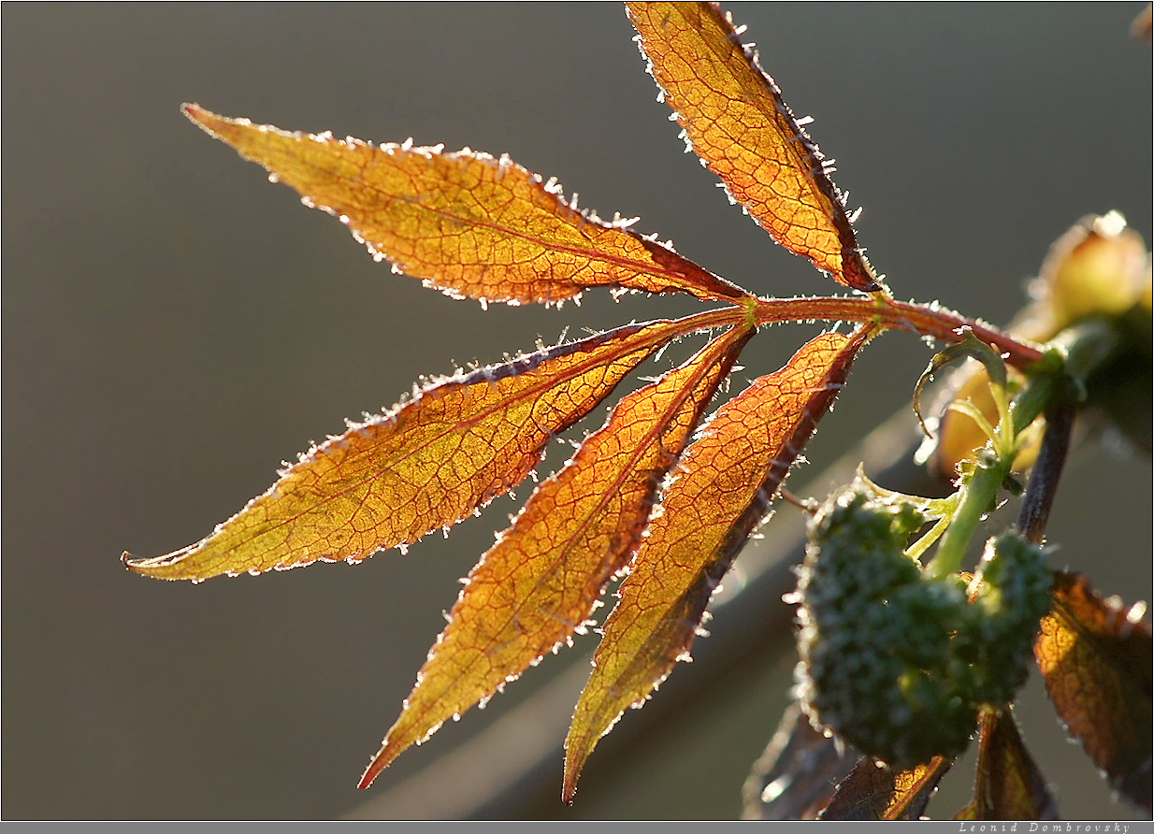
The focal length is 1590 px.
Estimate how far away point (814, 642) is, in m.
0.074
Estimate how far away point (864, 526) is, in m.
0.075
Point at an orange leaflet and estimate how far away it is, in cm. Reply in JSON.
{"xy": [417, 462], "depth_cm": 8.0}
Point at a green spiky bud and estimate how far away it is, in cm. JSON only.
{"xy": [881, 636], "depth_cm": 7.2}
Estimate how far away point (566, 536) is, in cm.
8.0
